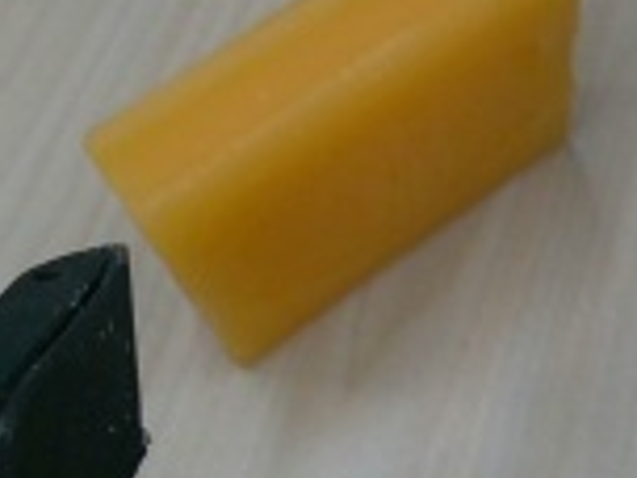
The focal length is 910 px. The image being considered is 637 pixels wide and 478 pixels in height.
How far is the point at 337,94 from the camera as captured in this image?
0.181 meters

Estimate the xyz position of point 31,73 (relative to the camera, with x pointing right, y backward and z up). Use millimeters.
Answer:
(-93, -302, 54)

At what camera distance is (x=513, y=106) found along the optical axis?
21.2 centimetres

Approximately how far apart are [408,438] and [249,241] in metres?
0.061

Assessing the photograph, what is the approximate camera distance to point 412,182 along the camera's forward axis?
211 millimetres

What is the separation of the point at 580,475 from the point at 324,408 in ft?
0.201

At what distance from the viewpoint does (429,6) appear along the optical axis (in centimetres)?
18.4

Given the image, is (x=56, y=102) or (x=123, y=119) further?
(x=56, y=102)

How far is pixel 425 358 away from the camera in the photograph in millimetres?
222

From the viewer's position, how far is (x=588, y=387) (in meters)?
0.209

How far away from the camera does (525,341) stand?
219 millimetres

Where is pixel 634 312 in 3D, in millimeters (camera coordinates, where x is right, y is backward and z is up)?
(77, -217, -18)

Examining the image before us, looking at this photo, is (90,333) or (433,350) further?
(433,350)

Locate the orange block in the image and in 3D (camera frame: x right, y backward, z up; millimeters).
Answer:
(354,111), at (7, -183, 26)

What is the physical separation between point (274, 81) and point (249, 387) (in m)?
0.082

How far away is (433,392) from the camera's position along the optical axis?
0.217 metres

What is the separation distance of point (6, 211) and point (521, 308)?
0.152 metres
